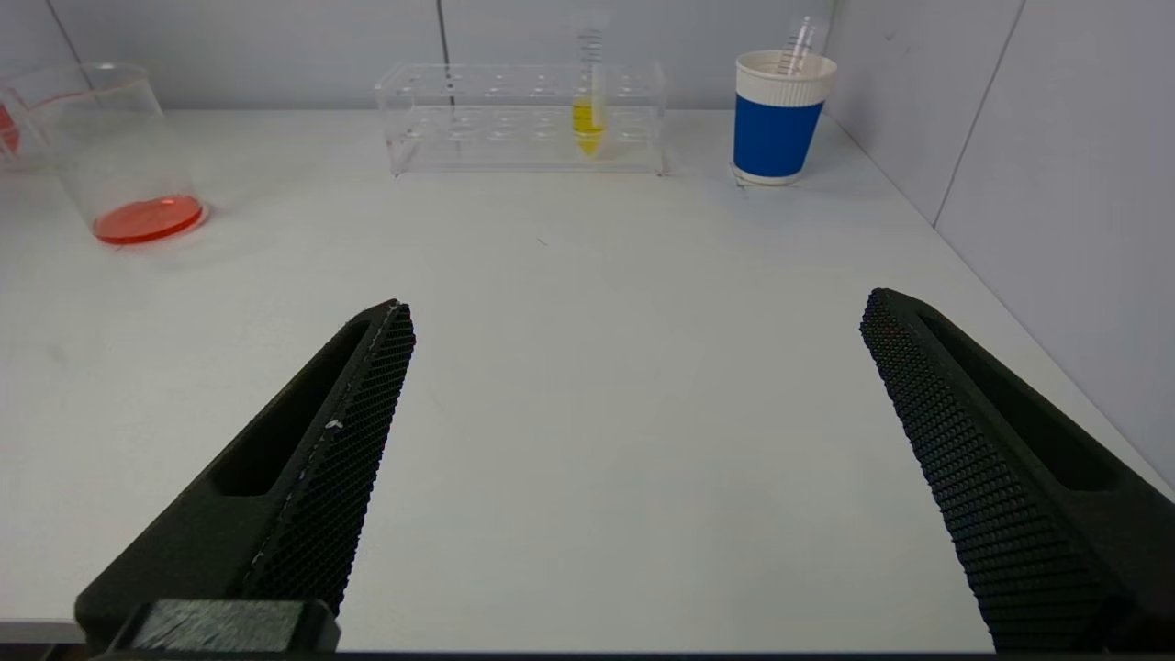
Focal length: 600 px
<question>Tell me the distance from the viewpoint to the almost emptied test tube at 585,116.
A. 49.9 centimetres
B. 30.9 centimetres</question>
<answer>A.</answer>
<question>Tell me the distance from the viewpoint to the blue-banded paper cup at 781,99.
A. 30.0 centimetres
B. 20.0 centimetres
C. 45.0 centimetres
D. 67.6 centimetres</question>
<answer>C.</answer>
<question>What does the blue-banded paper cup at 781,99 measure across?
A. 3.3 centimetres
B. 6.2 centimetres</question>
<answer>B.</answer>
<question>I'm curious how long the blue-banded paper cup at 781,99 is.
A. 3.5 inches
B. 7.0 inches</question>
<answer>A.</answer>
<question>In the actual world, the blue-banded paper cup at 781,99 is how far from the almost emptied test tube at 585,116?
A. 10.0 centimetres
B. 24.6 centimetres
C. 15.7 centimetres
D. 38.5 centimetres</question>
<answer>C.</answer>
